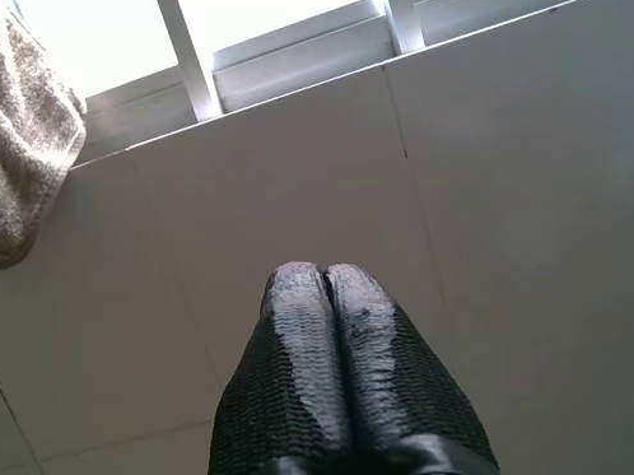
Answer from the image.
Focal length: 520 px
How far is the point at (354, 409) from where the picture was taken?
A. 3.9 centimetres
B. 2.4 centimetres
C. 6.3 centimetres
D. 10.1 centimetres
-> C.
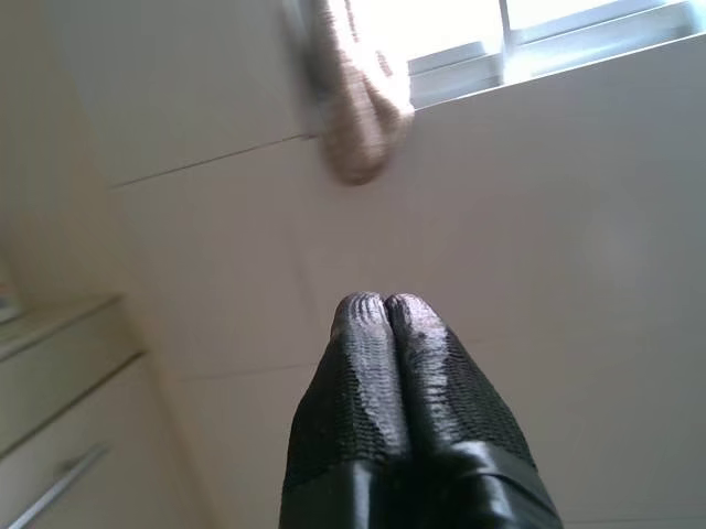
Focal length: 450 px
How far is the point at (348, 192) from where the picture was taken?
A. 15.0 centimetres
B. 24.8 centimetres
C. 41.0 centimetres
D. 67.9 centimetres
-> C.
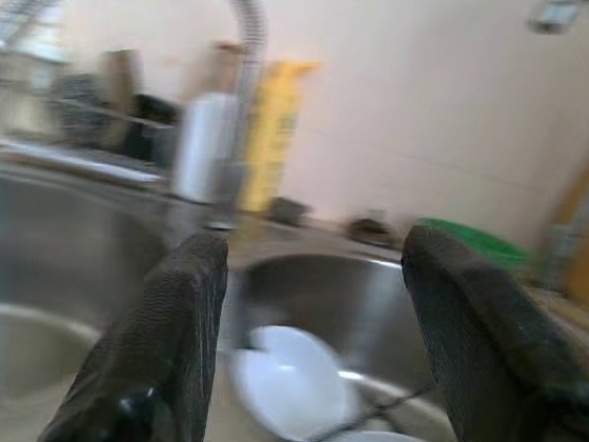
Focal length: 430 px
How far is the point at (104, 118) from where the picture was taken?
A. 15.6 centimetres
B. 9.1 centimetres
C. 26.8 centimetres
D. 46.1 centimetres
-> D.
